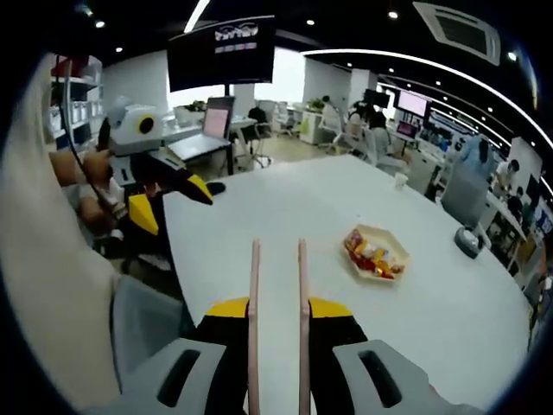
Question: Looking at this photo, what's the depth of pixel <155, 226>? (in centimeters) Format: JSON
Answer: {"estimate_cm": 15}

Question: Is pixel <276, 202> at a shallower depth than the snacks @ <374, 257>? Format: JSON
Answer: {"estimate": false}

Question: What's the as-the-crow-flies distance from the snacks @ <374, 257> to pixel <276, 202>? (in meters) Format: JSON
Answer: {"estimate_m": 0.38}

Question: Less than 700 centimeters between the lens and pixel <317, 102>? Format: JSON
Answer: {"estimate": true}

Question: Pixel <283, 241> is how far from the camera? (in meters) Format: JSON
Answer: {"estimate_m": 0.50}

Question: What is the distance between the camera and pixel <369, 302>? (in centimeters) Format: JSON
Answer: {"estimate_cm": 36}

